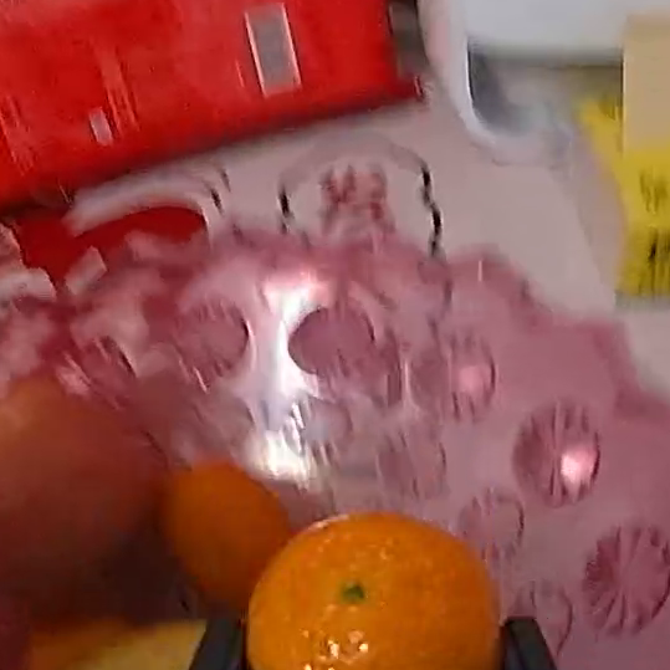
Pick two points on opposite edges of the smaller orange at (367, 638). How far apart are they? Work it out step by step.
Actual size ~ 3.6 cm
Endpoints: (246, 638), (497, 638)
Size in pixels = 497 - 246 = 251 px
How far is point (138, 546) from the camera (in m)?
0.207
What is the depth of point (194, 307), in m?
0.253
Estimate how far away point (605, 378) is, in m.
0.207
